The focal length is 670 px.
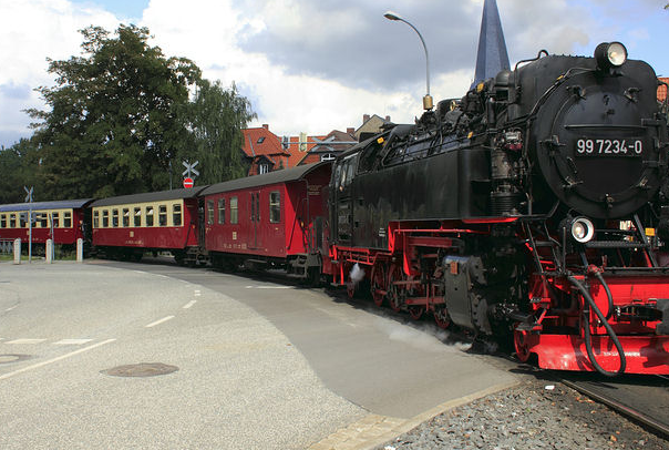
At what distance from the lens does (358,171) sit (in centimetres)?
1290

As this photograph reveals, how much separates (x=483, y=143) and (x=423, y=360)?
262cm

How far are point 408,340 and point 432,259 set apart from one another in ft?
4.45

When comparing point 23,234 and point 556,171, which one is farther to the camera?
point 23,234

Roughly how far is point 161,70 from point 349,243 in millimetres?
34269

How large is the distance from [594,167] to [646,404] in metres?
2.59

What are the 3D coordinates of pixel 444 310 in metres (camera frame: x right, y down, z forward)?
(1.52, 1.19, 9.47)

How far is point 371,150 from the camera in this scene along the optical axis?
12.6m

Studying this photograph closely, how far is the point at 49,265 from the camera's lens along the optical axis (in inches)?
1062

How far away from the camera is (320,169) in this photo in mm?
16808

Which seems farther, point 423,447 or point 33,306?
point 33,306

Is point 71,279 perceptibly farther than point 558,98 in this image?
Yes

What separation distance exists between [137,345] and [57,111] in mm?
37678

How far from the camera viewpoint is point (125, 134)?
137 feet

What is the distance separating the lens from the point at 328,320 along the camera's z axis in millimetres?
11134

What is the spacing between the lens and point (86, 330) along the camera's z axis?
10.3 meters

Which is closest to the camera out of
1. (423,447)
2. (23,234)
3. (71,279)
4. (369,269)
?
(423,447)

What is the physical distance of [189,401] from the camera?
5.99 m

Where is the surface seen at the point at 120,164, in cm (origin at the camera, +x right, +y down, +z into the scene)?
(-1310, -369, 4045)

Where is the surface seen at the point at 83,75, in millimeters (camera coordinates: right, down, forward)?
(-16341, -9704, 42797)

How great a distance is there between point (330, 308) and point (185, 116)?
3334 centimetres

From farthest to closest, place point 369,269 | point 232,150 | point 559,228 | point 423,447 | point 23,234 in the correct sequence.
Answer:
point 232,150, point 23,234, point 369,269, point 559,228, point 423,447

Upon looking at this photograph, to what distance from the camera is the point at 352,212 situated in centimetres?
1306
